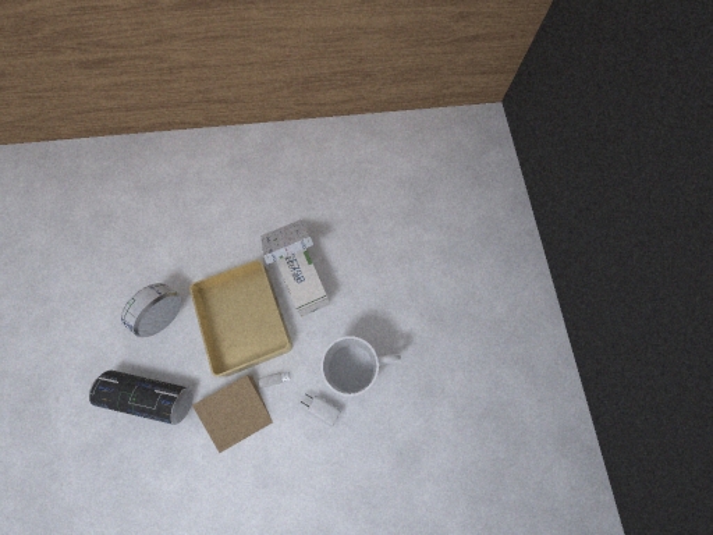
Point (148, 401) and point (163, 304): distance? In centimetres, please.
14.1
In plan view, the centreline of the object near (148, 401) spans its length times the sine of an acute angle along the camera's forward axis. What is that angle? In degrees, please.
12
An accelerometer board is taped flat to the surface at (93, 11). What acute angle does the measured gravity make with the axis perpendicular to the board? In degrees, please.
90
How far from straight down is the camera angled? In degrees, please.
18
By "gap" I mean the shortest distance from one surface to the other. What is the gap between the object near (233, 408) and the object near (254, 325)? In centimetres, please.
1.2
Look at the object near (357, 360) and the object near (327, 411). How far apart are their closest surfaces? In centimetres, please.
2.2
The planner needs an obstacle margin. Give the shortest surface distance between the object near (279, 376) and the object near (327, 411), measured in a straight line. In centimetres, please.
3.4
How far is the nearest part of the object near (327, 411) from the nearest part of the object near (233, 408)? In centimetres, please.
5.3
